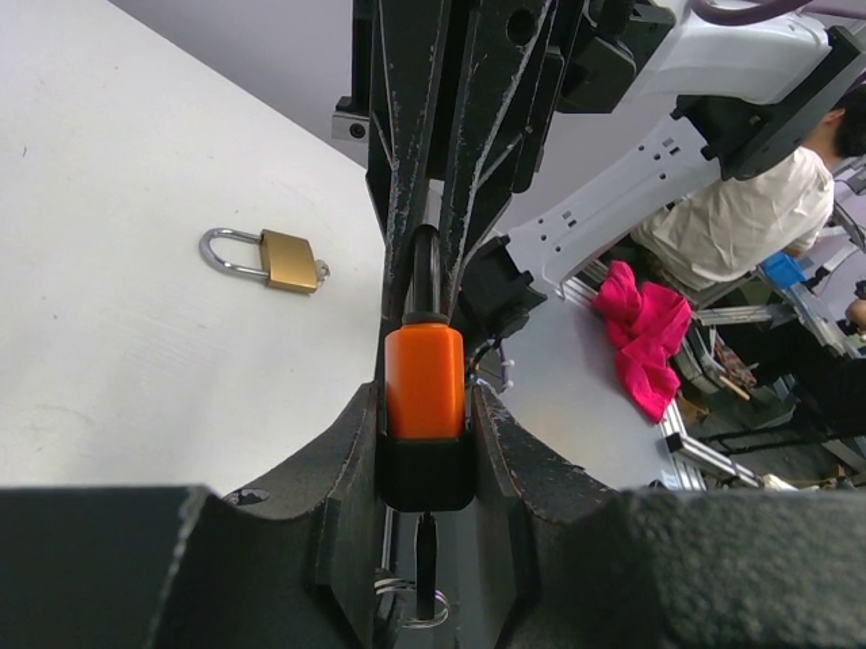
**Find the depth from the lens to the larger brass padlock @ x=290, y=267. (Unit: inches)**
21

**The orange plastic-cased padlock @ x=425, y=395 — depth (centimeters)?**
12

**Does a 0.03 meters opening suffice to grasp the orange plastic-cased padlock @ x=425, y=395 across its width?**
yes

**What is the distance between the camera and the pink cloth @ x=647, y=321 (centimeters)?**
91

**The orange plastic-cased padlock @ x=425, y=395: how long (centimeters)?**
3

